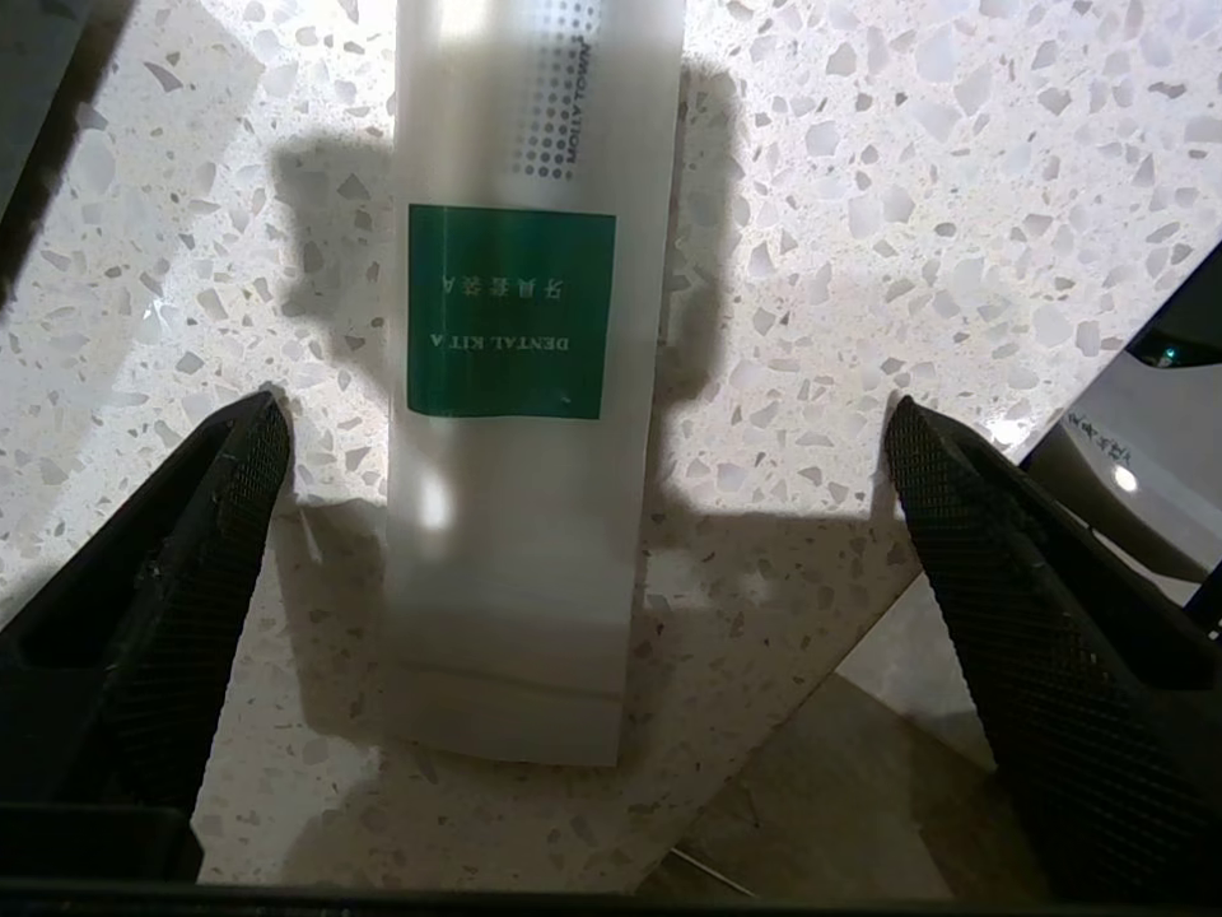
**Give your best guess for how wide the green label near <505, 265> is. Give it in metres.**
My estimate is 0.027 m.

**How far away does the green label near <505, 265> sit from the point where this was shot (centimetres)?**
That's 11.0 cm.

